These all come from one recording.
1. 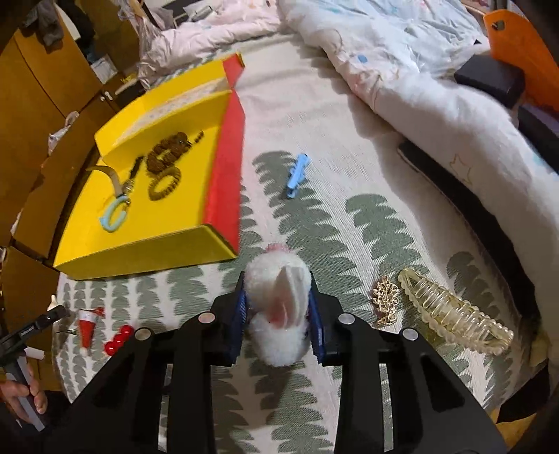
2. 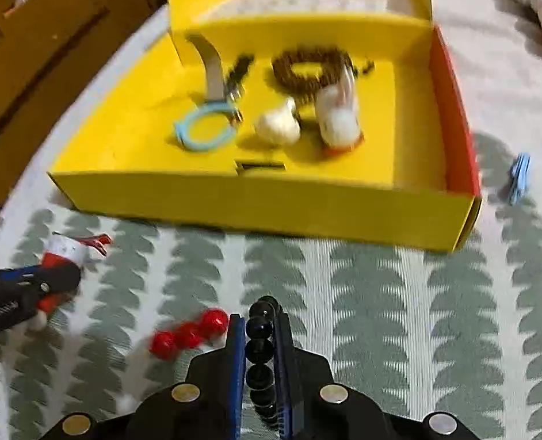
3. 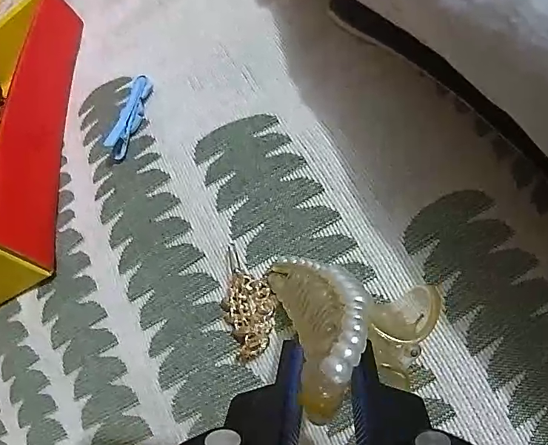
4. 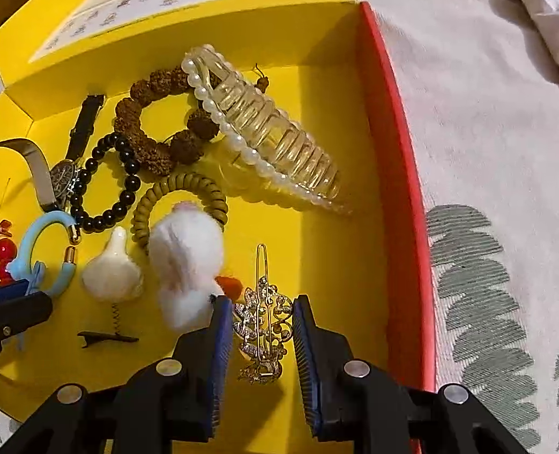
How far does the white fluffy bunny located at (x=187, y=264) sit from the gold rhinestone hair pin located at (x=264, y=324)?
3.6 centimeters
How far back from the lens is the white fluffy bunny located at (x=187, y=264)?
12.0 centimeters
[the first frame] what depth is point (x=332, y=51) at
30.2 centimeters
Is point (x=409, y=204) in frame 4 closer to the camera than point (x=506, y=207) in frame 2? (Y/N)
Y
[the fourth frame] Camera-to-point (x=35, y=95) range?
23.0 centimeters
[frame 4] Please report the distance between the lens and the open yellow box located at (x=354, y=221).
16.8 centimeters
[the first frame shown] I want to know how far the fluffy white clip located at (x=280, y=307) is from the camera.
8.0 centimeters
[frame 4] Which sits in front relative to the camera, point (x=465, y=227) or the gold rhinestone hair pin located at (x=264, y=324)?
The gold rhinestone hair pin located at (x=264, y=324)
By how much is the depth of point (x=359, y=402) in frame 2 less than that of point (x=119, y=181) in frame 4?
13.2 centimeters
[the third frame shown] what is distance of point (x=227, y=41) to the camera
27.5 centimeters
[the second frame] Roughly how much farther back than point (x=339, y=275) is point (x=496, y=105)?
7.1 centimeters
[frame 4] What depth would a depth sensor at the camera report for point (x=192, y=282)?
11.8 centimeters
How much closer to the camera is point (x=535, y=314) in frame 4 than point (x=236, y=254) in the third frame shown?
7.2 centimeters
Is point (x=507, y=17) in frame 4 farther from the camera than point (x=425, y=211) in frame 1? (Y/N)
Y
